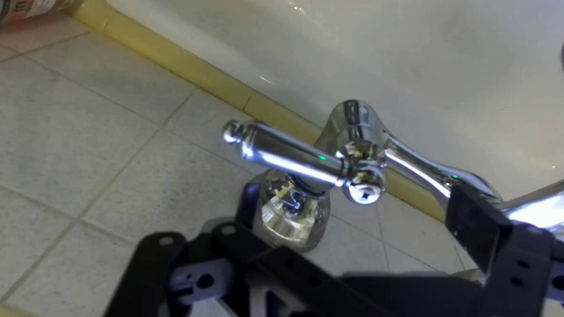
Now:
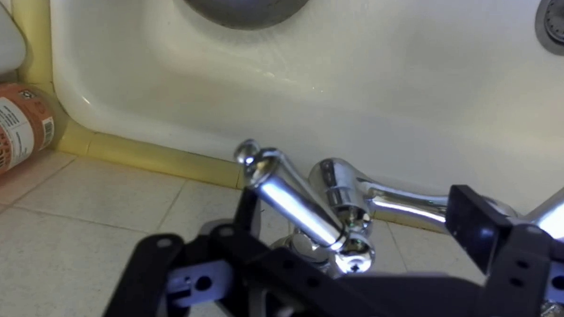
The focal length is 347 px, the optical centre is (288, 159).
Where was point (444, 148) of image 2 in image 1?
[439, 135]
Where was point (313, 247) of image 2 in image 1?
[314, 181]
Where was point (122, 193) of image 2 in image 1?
[133, 79]
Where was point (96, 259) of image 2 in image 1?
[103, 131]
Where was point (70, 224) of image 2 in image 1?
[81, 91]
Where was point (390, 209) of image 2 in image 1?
[398, 165]
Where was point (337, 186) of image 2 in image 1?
[360, 124]
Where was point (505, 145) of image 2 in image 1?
[493, 149]
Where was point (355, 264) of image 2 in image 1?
[365, 193]
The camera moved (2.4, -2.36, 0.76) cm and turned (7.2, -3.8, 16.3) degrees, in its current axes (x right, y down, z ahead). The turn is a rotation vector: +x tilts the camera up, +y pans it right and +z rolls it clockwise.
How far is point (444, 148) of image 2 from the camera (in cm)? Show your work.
Same point in image 1: (439, 135)
Lens distortion: small
With the camera's turn undone = (439, 135) rotated by (-7.2, 3.8, -16.3) degrees = (458, 132)
Shift in y = 132 − 148 = -16 px
Pixels from centre = 132 − 159 = -27 px
Depth = (focal length × move down − pixels from centre × move ahead) ÷ shift = (347 × (-2.36) − (-27) × 0.76) ÷ (-16) = (-818.92 − (-20.52)) ÷ (-16) = -798.4 ÷ (-16) = 49.9 cm
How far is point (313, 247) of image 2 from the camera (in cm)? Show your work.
Same point in image 1: (314, 181)
Lens distortion: small
With the camera's turn undone = (314, 181) rotated by (-7.2, 3.8, -16.3) degrees = (349, 213)
Shift in x = 349 − 313 = 36 px
Pixels from centre = 349 − 288 = 61 px
Depth = (focal length × move right − pixels from centre × move ahead) ÷ shift = (347 × 2.4 − 61 × 0.76) ÷ 36 = (832.8 − 46.36) ÷ 36 = 786.44 ÷ 36 = 21.8 cm
